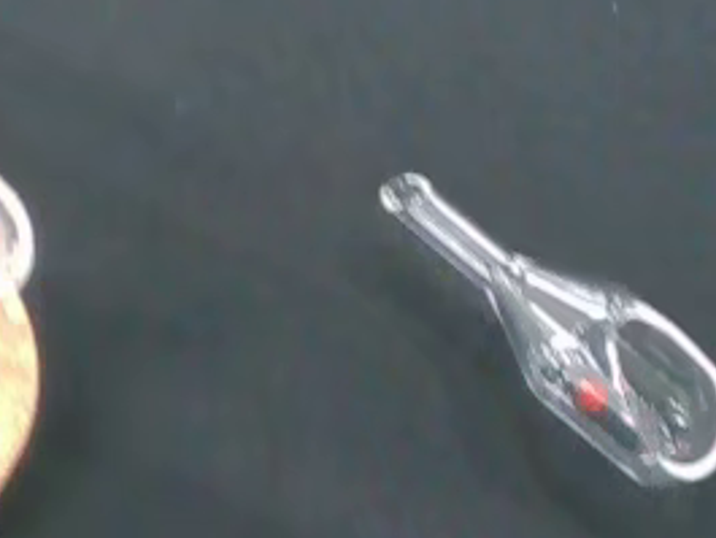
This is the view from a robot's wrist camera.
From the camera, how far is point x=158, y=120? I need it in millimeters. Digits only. 411
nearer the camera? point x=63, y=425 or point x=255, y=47 point x=63, y=425
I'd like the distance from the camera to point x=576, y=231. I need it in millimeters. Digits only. 445
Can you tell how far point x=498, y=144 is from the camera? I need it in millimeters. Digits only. 446
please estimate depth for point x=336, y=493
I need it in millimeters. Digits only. 390
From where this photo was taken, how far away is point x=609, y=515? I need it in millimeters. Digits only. 415
